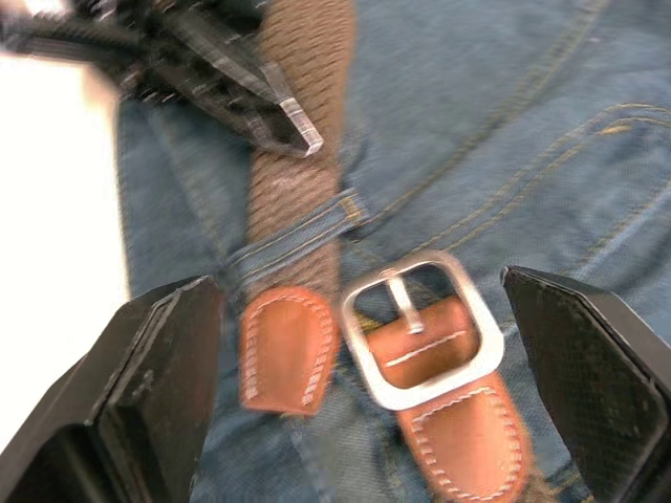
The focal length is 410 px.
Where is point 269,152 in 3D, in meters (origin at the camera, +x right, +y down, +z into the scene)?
(-0.025, -0.036, 0.157)

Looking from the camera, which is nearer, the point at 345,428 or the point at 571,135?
the point at 345,428

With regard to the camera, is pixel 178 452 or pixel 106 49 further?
pixel 106 49

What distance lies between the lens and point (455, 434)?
4.64 inches

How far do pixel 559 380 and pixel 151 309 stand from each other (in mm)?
78

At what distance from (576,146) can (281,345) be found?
5.88 inches

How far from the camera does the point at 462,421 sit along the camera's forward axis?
0.119 meters

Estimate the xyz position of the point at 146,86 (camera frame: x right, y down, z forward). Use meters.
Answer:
(-0.078, -0.067, 0.170)

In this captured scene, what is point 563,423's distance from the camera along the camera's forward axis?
0.258ft

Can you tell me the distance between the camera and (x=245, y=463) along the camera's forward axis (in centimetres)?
12.6

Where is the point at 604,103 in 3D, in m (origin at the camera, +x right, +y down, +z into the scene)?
(0.124, -0.066, 0.187)

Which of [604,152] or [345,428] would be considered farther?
[604,152]

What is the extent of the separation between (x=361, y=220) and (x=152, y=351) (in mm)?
104

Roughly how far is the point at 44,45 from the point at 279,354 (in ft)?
0.428

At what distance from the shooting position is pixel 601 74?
19.8cm

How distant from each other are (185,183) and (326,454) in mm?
121

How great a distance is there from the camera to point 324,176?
157 millimetres

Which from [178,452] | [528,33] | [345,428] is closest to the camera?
[178,452]

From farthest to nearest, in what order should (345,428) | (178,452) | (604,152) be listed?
(604,152), (345,428), (178,452)

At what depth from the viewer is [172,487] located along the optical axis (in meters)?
0.066

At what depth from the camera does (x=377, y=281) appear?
0.484 ft

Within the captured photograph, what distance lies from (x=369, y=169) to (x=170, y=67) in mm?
86

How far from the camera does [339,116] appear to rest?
161 millimetres
